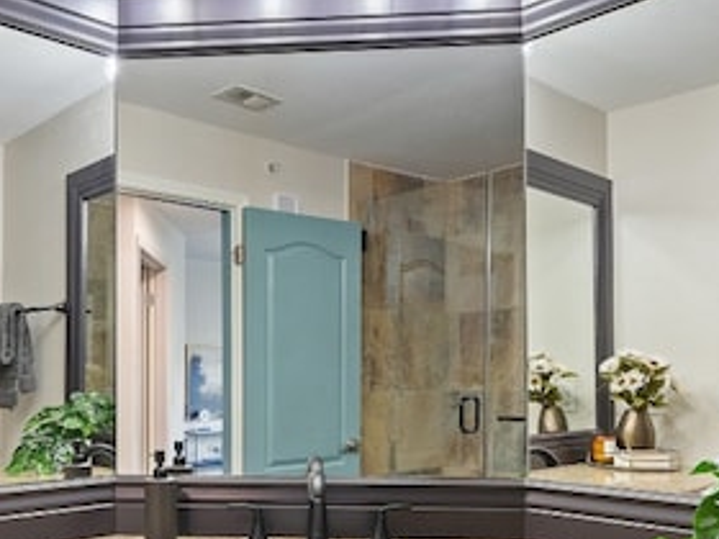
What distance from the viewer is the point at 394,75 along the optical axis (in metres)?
2.29

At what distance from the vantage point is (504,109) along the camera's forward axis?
7.42 feet

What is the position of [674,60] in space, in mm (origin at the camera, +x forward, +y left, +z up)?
(2048, -662, 440)

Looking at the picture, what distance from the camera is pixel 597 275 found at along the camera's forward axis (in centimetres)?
212

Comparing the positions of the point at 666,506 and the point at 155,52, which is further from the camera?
the point at 155,52

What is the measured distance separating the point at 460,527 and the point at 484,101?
1044 millimetres

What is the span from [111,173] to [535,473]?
1.27m

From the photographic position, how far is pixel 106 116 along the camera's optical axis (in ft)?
7.19

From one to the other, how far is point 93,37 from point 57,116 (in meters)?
0.23

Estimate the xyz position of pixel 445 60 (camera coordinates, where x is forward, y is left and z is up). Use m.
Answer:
(2.29, -0.20, 0.51)

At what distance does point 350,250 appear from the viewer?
2.24 metres

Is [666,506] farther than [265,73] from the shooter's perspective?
No

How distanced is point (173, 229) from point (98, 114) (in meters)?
0.34

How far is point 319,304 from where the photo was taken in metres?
2.21

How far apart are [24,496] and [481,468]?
1.09 m

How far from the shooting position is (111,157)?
2.18m

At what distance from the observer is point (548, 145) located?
7.29 ft

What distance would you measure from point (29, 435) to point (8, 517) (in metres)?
0.20

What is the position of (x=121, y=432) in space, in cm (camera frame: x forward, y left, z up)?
(211, 59, -41)

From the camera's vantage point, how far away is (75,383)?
81.0 inches
